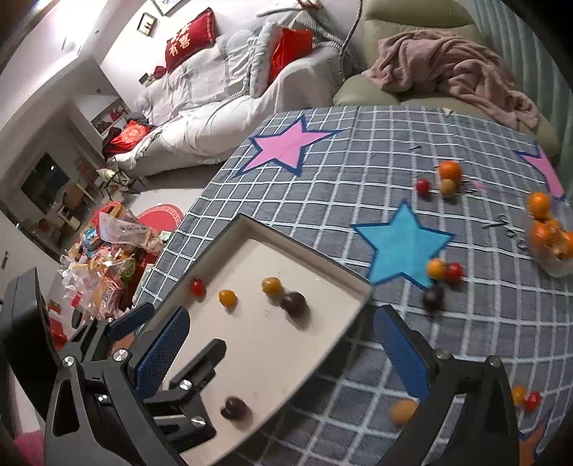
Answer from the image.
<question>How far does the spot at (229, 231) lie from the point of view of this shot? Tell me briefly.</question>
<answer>About 309 millimetres.</answer>
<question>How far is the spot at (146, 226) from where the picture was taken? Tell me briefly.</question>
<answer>Around 740 millimetres.</answer>
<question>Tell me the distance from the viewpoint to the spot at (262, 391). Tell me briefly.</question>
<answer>Maybe 193 millimetres.</answer>
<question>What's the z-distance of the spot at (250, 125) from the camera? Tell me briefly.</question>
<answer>About 982 millimetres.</answer>
